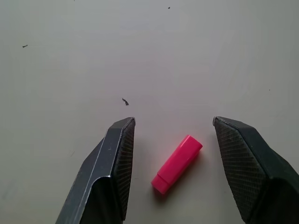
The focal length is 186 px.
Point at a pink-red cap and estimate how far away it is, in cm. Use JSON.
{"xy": [177, 163], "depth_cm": 10.2}
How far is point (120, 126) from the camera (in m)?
0.081
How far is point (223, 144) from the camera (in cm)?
9.1
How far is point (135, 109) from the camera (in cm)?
12.3
